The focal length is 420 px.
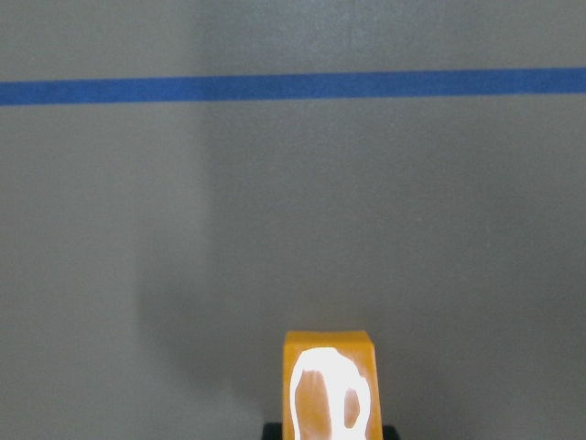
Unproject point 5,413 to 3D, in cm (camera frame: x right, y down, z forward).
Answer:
(-11.6, 7.8, 16.9)

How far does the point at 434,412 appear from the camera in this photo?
160mm

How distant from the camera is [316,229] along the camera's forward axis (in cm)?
16.5

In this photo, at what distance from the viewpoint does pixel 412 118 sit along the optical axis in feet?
0.538

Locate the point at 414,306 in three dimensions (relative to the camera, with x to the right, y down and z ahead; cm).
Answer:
(4.6, 3.4, 16.2)

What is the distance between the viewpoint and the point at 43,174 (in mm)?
171

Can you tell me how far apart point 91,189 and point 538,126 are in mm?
177

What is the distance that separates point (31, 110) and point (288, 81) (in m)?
0.106

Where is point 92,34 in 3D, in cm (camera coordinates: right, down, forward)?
(-8.2, -7.5, 17.2)

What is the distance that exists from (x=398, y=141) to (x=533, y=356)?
0.095 meters

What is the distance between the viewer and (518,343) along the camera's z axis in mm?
159

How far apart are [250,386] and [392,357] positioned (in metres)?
0.056

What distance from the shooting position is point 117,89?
171mm

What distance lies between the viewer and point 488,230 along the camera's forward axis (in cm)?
16.1

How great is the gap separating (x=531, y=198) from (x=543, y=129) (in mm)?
27

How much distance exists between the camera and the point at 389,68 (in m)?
0.165

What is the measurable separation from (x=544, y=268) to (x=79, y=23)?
20.8 cm

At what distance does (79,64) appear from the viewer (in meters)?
0.172
